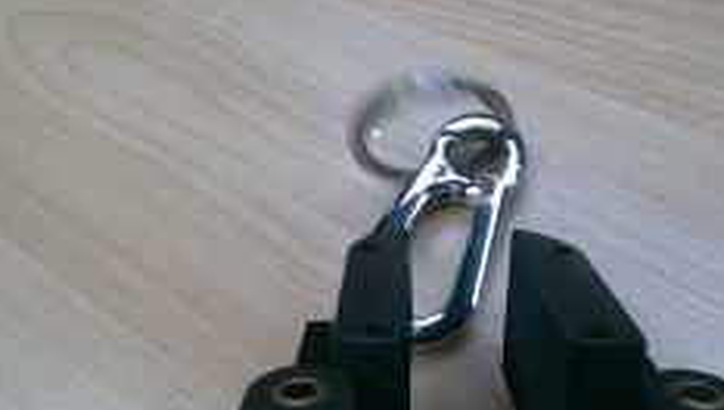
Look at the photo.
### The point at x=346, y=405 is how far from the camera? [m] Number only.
0.066

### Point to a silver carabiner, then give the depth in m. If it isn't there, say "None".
x=461, y=222, 0.124 metres

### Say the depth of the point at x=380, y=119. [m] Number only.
0.147

